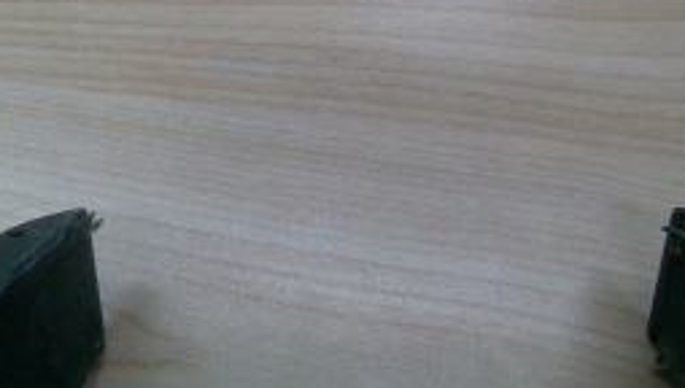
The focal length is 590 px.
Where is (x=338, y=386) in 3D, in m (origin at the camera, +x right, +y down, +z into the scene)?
(-0.001, 0.031, 0.095)

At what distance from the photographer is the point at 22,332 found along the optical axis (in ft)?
0.216

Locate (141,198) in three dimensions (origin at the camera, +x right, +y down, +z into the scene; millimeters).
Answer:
(-38, 1, 109)

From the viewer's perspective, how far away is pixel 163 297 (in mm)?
101

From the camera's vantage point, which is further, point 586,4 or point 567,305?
point 586,4

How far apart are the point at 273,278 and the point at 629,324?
0.061 metres

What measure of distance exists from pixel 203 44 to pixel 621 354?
10.0 centimetres

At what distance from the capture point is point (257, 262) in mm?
104

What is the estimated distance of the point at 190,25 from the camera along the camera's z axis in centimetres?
12.8

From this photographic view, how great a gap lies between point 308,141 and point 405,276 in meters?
0.033

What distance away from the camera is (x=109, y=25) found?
0.127 metres

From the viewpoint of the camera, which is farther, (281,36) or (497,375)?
(281,36)

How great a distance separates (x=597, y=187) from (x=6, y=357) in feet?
0.327

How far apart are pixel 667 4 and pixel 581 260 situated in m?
0.068

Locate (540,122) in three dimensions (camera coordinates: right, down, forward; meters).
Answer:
(0.039, -0.014, 0.118)

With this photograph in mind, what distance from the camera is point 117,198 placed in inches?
4.27

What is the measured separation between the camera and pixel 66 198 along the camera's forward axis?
0.108 meters

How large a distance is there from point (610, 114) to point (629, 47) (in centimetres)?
1.9

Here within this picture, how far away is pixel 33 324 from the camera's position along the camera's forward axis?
0.223ft

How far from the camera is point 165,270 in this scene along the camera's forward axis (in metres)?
0.103
